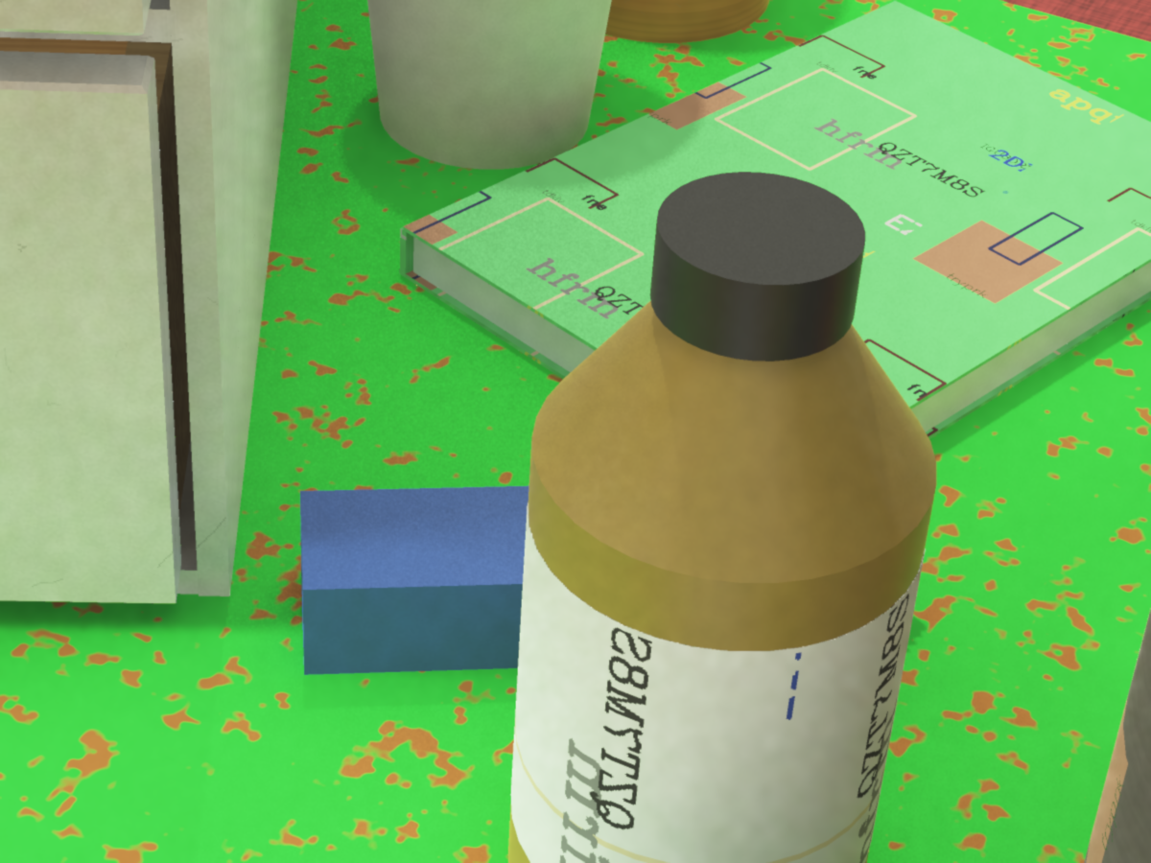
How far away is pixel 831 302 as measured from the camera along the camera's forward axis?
13.66 inches

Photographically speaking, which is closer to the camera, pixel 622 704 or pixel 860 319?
pixel 622 704

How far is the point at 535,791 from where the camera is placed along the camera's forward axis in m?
0.401

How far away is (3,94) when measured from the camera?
0.401 m

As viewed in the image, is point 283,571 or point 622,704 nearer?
point 622,704

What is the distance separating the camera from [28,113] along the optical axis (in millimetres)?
403

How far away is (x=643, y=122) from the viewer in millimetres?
612

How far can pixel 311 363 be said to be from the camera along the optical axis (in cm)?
54.6

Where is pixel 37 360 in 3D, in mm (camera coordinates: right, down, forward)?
(-94, -13, 433)

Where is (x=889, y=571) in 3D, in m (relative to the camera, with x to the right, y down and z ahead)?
(0.046, 0.021, 0.364)

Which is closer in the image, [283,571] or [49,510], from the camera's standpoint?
[49,510]

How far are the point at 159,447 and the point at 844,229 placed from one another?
0.150 meters

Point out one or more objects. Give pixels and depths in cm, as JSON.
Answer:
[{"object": "bottle", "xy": [720, 554], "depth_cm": 35.2}]

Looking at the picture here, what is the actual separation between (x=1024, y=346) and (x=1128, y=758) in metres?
0.237

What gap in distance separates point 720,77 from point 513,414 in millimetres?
163

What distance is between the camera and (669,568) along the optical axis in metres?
0.354

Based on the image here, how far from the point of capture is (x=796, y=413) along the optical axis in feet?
1.156

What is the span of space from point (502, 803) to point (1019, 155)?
0.247 meters
